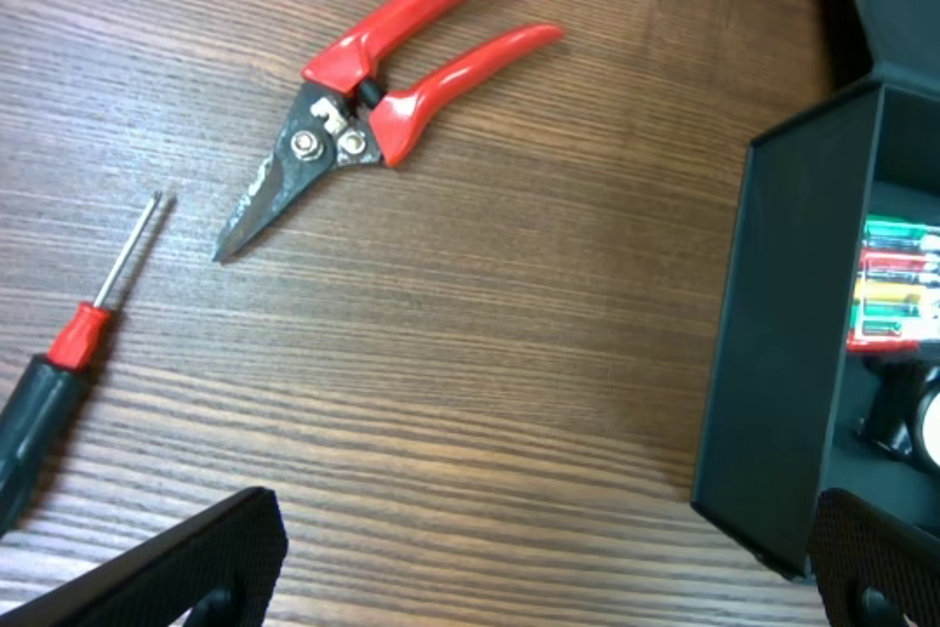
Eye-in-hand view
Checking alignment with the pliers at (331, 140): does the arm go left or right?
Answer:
left
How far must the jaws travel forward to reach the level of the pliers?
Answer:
16.2 cm
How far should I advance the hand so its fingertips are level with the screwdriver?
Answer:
10.1 cm
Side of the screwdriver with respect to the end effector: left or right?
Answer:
left
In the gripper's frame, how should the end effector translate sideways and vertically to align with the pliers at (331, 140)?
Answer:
left 8.7 cm and up 3.6 cm
